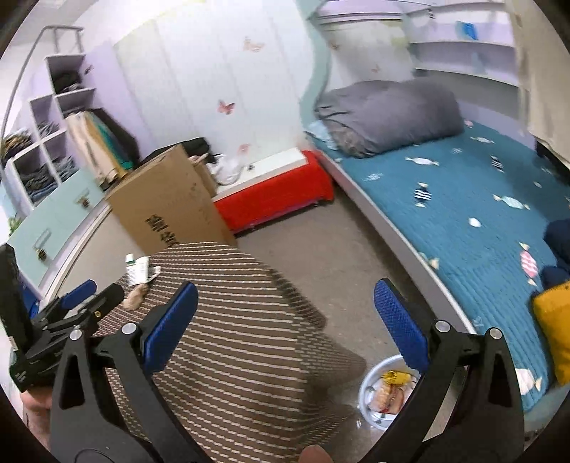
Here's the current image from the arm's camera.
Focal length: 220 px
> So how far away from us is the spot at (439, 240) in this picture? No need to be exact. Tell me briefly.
Around 0.55 metres.
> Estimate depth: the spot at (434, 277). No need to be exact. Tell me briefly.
Approximately 0.50 metres.
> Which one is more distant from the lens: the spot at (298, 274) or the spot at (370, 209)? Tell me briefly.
The spot at (298, 274), I'd say.
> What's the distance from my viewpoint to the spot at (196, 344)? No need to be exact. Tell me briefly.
Maybe 0.25 metres.
